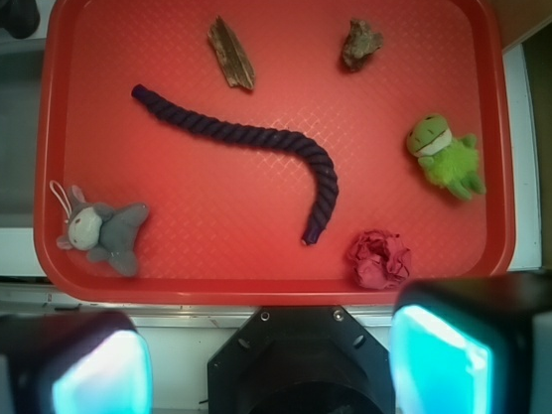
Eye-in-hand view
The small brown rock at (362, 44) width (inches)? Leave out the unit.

1.0

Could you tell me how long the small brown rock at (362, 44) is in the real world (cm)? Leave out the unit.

3.8

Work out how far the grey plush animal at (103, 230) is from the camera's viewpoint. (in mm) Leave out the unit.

255

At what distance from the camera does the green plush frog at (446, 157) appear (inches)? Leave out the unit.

10.5

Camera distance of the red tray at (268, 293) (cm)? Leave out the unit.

26.0

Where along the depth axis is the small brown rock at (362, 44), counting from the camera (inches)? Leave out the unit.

10.4

